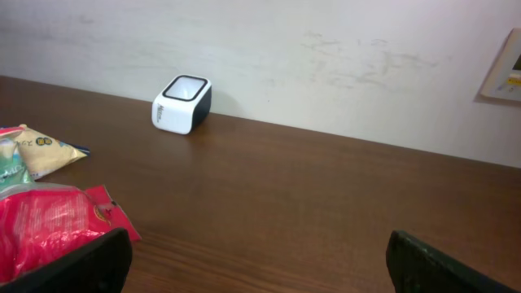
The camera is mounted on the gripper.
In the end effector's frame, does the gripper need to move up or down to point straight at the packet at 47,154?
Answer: down
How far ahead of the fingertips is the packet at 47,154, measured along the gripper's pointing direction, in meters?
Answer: approximately 0.256 m
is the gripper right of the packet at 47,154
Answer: yes
